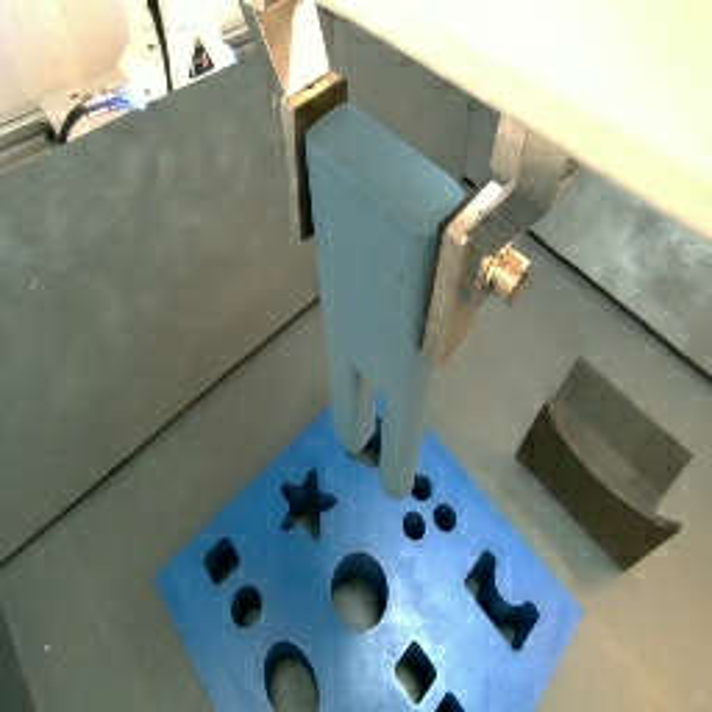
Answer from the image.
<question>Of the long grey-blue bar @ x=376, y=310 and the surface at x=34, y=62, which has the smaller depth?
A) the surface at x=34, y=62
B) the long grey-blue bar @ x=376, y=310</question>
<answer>B) the long grey-blue bar @ x=376, y=310</answer>
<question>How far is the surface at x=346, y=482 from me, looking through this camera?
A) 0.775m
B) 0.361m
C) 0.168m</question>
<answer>B) 0.361m</answer>
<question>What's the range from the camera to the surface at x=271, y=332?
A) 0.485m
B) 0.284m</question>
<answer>A) 0.485m</answer>
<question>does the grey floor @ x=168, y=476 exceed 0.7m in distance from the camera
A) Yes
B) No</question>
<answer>B) No</answer>
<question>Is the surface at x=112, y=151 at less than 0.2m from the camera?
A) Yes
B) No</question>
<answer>B) No</answer>
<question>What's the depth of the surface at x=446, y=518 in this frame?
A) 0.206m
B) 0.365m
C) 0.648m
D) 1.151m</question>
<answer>B) 0.365m</answer>
